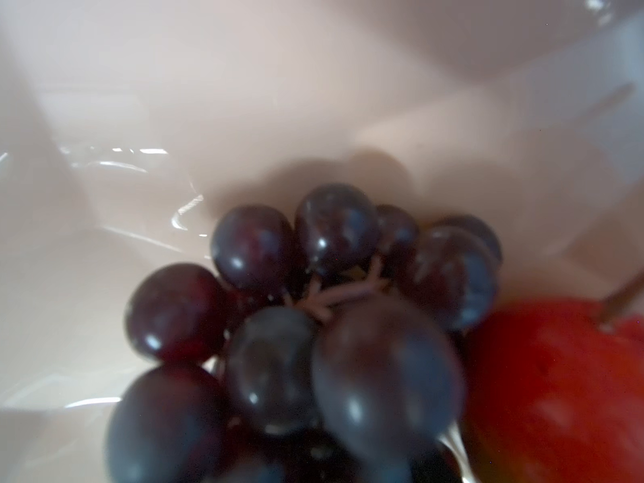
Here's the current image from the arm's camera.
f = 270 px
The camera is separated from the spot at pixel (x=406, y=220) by 7.8cm.
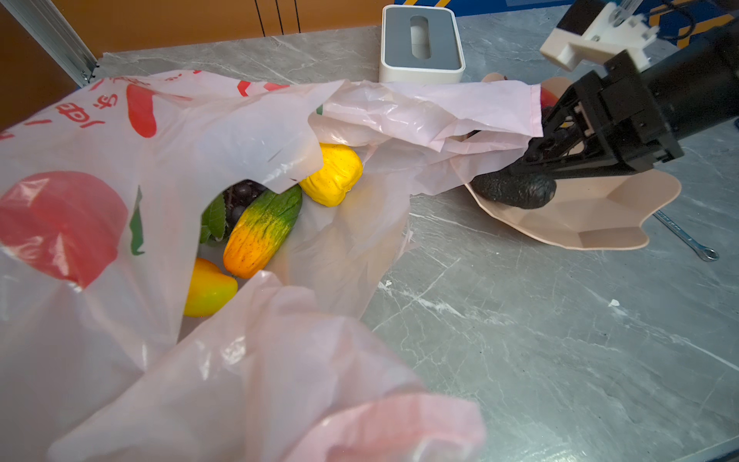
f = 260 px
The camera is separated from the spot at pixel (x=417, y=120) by 21.8cm.
